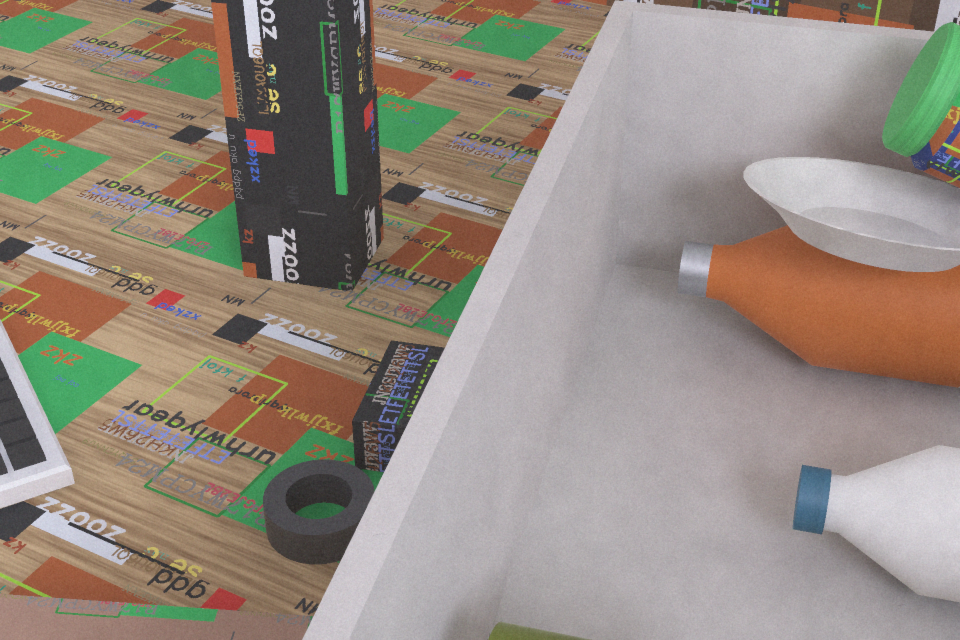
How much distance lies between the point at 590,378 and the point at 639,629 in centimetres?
18.4

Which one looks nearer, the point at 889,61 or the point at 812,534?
the point at 812,534

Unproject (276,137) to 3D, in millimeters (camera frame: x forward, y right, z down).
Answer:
(773, -117, -105)

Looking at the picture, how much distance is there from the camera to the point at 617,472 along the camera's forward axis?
682 millimetres

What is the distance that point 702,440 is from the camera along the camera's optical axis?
70.3 cm

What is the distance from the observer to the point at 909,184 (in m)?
0.723

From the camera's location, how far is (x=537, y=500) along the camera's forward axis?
2.181 feet

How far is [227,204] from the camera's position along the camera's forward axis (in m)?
0.911

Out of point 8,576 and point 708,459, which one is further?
point 708,459

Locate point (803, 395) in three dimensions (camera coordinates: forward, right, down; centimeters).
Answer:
(73.4, 17.7, 4.1)

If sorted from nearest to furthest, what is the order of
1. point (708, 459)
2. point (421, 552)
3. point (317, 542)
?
point (421, 552) < point (317, 542) < point (708, 459)

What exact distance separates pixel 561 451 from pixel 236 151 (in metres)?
0.264

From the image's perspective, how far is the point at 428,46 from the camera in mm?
1129

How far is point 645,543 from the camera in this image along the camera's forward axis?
2.100ft

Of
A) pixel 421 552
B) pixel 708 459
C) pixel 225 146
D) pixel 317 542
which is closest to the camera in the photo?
pixel 421 552

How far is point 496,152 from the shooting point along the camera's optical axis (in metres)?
0.973

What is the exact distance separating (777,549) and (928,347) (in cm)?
14.4

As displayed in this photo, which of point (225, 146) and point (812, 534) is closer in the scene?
point (812, 534)

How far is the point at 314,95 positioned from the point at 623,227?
0.682 feet

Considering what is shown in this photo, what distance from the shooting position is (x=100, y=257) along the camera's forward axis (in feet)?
2.807

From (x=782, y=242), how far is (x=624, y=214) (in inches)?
4.92

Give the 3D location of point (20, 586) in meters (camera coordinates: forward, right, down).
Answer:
(0.621, -0.212, 0.123)

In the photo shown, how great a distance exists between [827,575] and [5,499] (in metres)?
0.397
